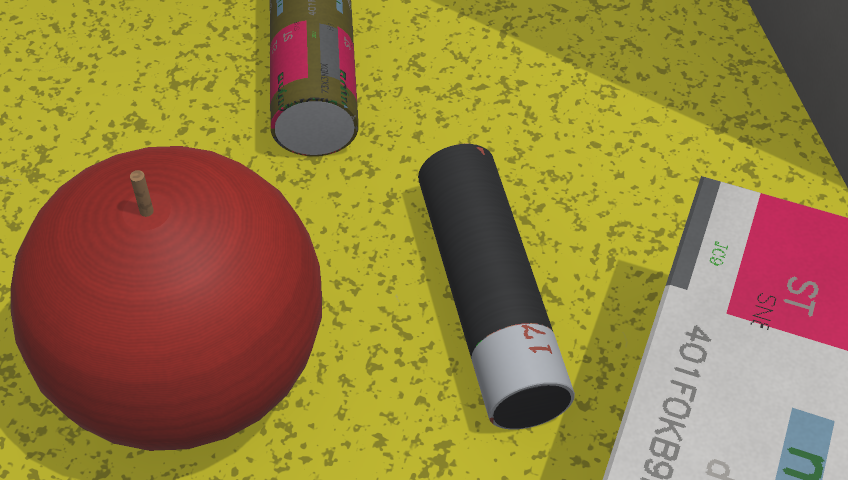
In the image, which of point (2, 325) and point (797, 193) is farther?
point (797, 193)

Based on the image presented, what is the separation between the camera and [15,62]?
0.332m

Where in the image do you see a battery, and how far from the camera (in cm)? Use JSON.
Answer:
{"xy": [494, 289], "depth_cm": 26.9}

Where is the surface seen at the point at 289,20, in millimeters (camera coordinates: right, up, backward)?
(-33, 54, -314)

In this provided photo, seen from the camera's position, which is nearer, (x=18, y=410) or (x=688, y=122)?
(x=18, y=410)

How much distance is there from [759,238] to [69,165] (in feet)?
0.539

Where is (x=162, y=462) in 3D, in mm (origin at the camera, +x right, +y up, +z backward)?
(-54, -46, -264)

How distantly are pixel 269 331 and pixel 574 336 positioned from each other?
7.8 centimetres

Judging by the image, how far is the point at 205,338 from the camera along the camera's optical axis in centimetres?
22.8

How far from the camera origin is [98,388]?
0.230 meters

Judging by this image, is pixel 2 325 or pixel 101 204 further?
pixel 2 325

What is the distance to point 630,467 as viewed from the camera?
222mm

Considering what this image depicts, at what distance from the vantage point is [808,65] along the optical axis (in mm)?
318

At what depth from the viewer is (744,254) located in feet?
0.819

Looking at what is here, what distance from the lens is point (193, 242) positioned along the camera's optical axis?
23.0 centimetres

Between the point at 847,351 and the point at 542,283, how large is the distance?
7.6 centimetres

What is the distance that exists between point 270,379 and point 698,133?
0.445 ft

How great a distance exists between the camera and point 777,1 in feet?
1.081
